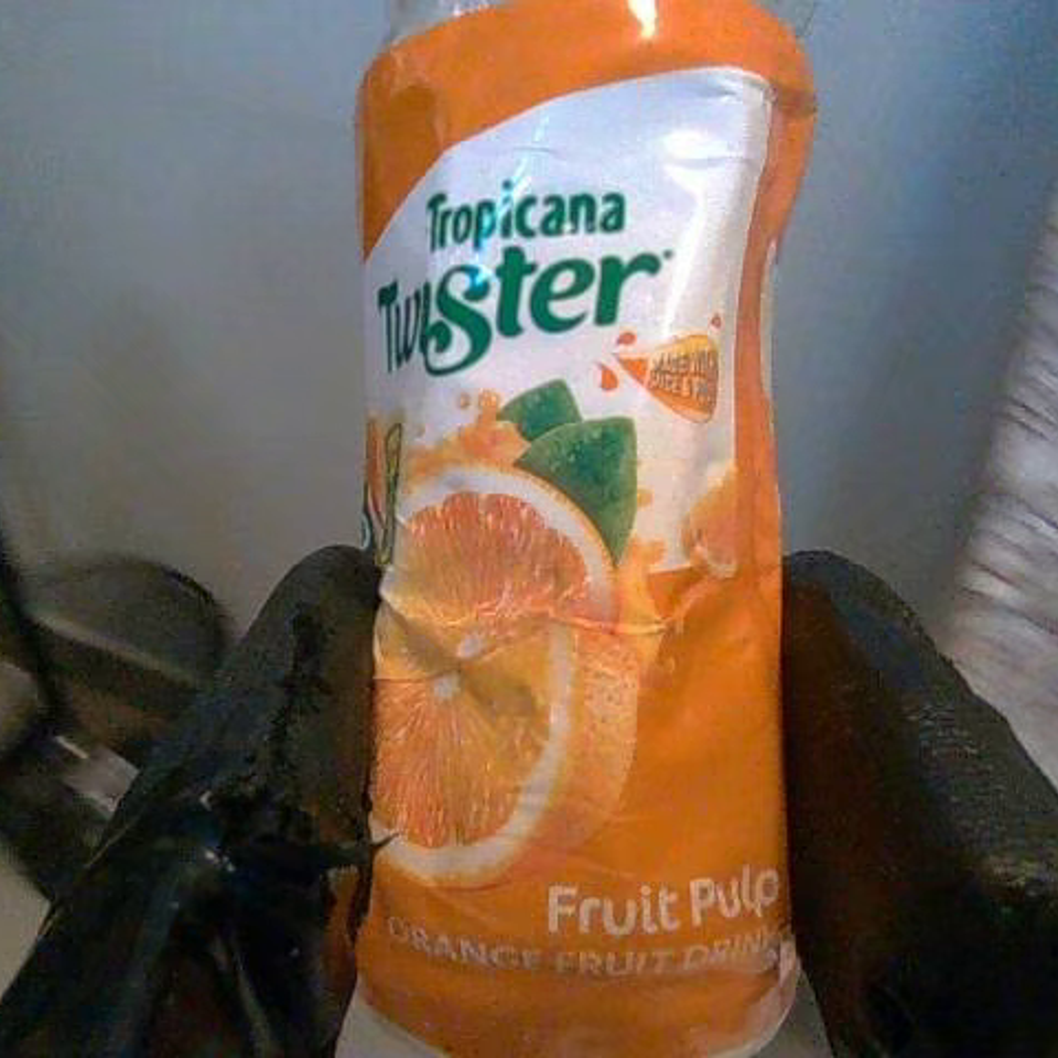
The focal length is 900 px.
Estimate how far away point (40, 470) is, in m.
0.800
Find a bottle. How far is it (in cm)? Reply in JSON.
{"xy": [580, 166], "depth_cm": 7.6}
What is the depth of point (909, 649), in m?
0.074
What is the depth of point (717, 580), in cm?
7.8
